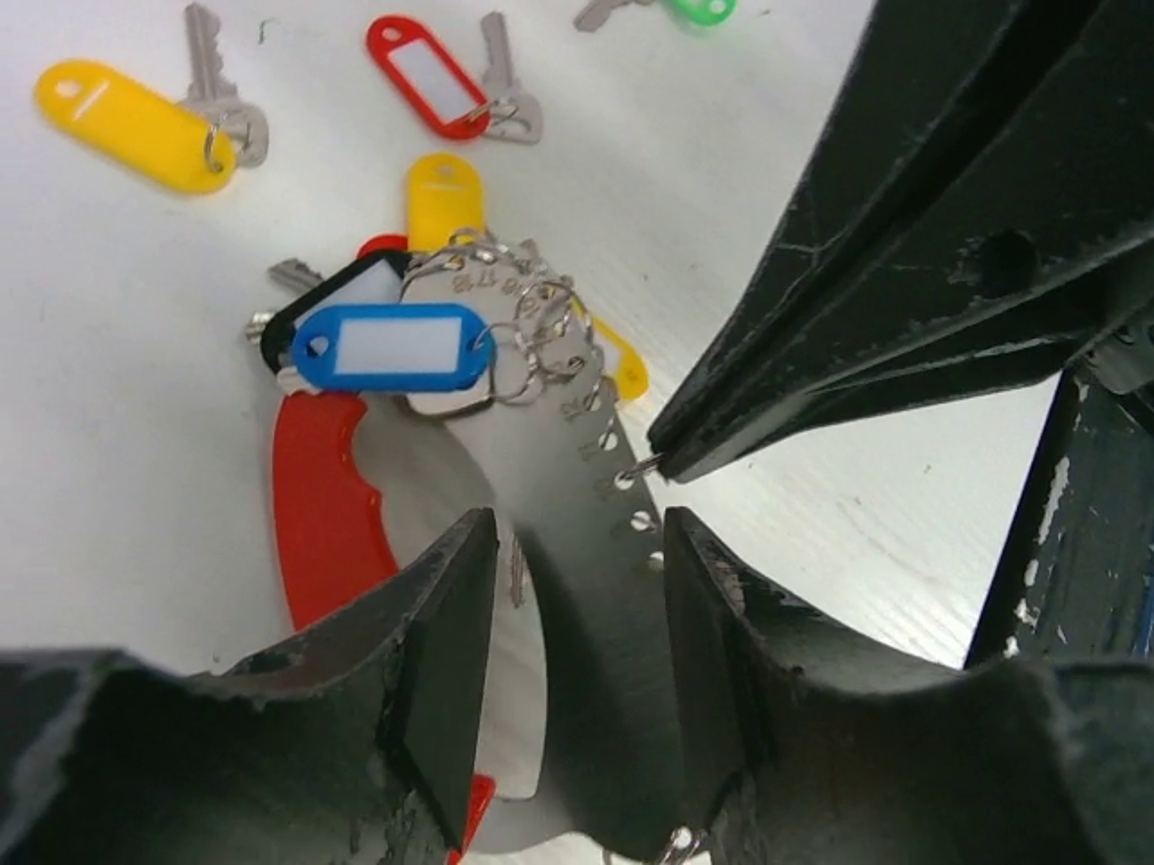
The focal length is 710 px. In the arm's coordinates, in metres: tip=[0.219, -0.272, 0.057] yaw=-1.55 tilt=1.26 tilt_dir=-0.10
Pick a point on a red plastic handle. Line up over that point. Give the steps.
Red plastic handle: pixel (334, 550)
Where the gripper would land: (563, 529)
Gap right in the picture ≈ -0.047 m
Gap up in the picture ≈ -0.003 m
Picture right, in the arm's axes = (cos(yaw), sin(yaw)) = (cos(-1.55), sin(-1.55)) = (0.021, -1.000)
Picture up, in the arm's axes = (-sin(yaw), cos(yaw)) = (1.000, 0.021)
Move = gap right × picture right + gap up × picture up = -0.047 × (0.021, -1.000) + (-0.003) × (1.000, 0.021) = (-0.004, 0.047) m
Goal = tip + move = (0.219, -0.272) + (-0.004, 0.047) = (0.215, -0.225) m
Distance to move = √((-0.004)² + 0.047²) = 0.047 m
Lined up to begin with (within 0.02 m)? 0.047 ≥ 0.02, so no
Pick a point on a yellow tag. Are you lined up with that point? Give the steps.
Yellow tag: pixel (85, 98)
Where the gripper would land: (563, 529)
Gap right in the picture ≈ -0.121 m
Gap up in the picture ≈ 0.109 m
Picture right, in the arm's axes = (cos(yaw), sin(yaw)) = (cos(-1.55), sin(-1.55)) = (0.021, -1.000)
Picture up, in the arm's axes = (-sin(yaw), cos(yaw)) = (1.000, 0.021)
Move = gap right × picture right + gap up × picture up = -0.121 × (0.021, -1.000) + 0.109 × (1.000, 0.021) = (0.106, 0.123) m
Goal = tip + move = (0.219, -0.272) + (0.106, 0.123) = (0.325, -0.149) m
Distance to move = √(0.106² + 0.123²) = 0.162 m
Lined up (within 0.02 m)? 0.162 ≥ 0.02, so no
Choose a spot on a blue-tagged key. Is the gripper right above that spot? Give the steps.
Blue-tagged key: pixel (374, 346)
Where the gripper would land: (563, 529)
Gap right in the picture ≈ -0.044 m
Gap up in the picture ≈ 0.043 m
Picture right, in the arm's axes = (cos(yaw), sin(yaw)) = (cos(-1.55), sin(-1.55)) = (0.021, -1.000)
Picture up, in the arm's axes = (-sin(yaw), cos(yaw)) = (1.000, 0.021)
Move = gap right × picture right + gap up × picture up = -0.044 × (0.021, -1.000) + 0.043 × (1.000, 0.021) = (0.042, 0.045) m
Goal = tip + move = (0.219, -0.272) + (0.042, 0.045) = (0.261, -0.227) m
Distance to move = √(0.042² + 0.045²) = 0.062 m
Lined up (within 0.02 m)? 0.062 ≥ 0.02, so no
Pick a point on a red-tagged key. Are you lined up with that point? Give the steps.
Red-tagged key: pixel (410, 54)
Where the gripper would land: (563, 529)
Gap right in the picture ≈ -0.043 m
Gap up in the picture ≈ 0.156 m
Picture right, in the arm's axes = (cos(yaw), sin(yaw)) = (cos(-1.55), sin(-1.55)) = (0.021, -1.000)
Picture up, in the arm's axes = (-sin(yaw), cos(yaw)) = (1.000, 0.021)
Move = gap right × picture right + gap up × picture up = -0.043 × (0.021, -1.000) + 0.156 × (1.000, 0.021) = (0.155, 0.046) m
Goal = tip + move = (0.219, -0.272) + (0.155, 0.046) = (0.374, -0.226) m
Distance to move = √(0.155² + 0.046²) = 0.162 m
Lined up (within 0.02 m)? 0.162 ≥ 0.02, so no
